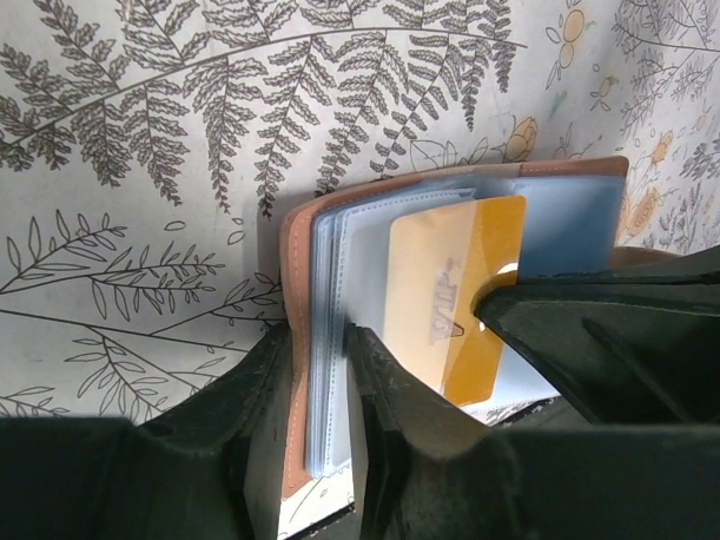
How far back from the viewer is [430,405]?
0.09m

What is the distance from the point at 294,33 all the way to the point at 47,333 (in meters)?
0.09

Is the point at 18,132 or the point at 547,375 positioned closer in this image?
the point at 18,132

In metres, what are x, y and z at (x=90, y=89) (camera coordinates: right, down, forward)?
(-0.052, -0.035, 0.094)

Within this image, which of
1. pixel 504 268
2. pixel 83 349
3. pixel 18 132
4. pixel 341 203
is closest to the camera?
pixel 18 132

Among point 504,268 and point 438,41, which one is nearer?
point 438,41

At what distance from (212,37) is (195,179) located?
3.1cm

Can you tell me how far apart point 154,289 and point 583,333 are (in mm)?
140

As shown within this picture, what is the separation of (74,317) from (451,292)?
0.12 metres

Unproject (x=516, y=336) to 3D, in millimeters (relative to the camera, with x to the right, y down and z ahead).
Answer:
(56, 24, 185)

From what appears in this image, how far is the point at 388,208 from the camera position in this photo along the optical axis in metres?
0.14

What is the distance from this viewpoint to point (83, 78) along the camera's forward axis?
9.3 centimetres

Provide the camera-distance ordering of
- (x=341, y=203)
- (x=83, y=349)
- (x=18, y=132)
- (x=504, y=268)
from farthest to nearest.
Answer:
(x=504, y=268)
(x=341, y=203)
(x=83, y=349)
(x=18, y=132)

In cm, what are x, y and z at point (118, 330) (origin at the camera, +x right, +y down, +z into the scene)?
(-5.7, 1.4, 11.6)

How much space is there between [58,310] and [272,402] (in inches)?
2.10

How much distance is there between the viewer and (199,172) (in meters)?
0.12

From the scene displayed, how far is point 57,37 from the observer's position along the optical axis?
0.09 m

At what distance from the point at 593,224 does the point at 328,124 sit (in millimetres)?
116

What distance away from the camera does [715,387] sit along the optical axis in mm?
171

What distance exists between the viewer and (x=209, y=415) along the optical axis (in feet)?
0.26

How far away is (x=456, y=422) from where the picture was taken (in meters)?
0.08

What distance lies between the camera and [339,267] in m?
0.14

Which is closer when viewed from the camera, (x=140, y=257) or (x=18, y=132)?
(x=18, y=132)
